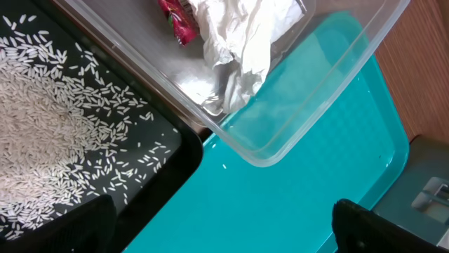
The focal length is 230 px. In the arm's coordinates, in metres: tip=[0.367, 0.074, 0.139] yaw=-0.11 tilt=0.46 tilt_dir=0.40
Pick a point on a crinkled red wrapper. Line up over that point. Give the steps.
Crinkled red wrapper: pixel (175, 14)
Where the gripper would land: (164, 128)
Offset right in the image ~ 0.005 m
Offset up in the image ~ 0.095 m
Image right, in the arm's axes = (cos(yaw), sin(yaw)) = (cos(-0.11), sin(-0.11)) = (0.994, -0.110)
Image up, in the arm's axes = (-sin(yaw), cos(yaw)) = (0.110, 0.994)
Move = offset right * image right + offset up * image up = 0.005 * (0.994, -0.110) + 0.095 * (0.110, 0.994) = (0.015, 0.094) m
Target = tip + move = (0.367, 0.074) + (0.015, 0.094) = (0.382, 0.168) m
Distance to move = sqrt(0.015**2 + 0.094**2) = 0.095 m
Lined up to begin with (within 0.02 m)? 0.095 >= 0.02, so no
